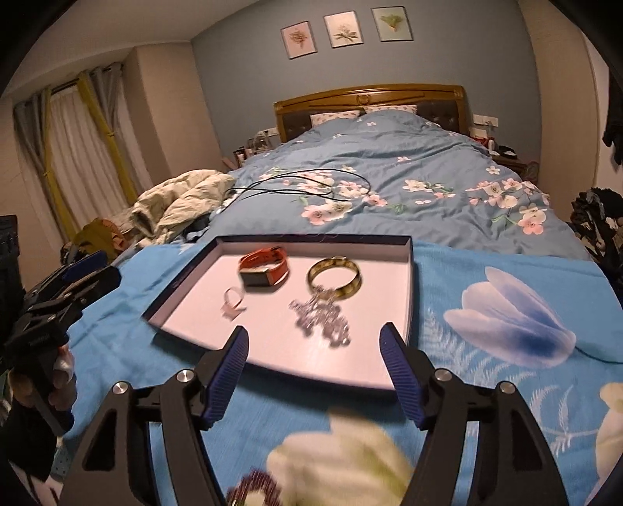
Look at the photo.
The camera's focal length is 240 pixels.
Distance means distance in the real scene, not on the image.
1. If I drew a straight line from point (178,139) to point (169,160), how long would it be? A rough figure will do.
28 centimeters
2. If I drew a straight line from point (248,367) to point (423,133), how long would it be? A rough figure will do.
173 centimeters
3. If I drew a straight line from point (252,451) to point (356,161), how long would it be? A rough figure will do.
104 centimeters
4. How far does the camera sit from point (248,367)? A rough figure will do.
I'd say 19 centimeters.
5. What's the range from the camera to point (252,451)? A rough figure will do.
Maybe 14 centimeters.
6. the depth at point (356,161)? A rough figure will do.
Close to 95 centimeters.
